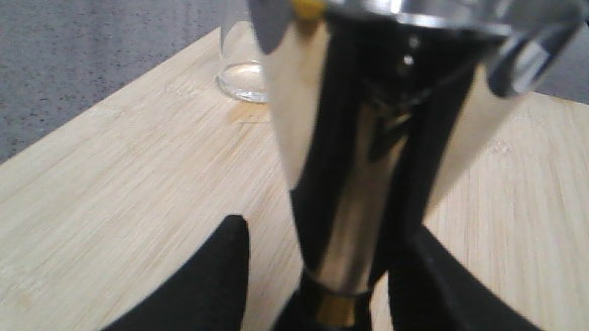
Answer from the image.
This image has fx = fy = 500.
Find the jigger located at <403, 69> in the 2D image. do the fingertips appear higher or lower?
Lower

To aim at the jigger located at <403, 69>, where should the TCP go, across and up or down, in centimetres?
Right by 0.9 cm / up by 5.6 cm

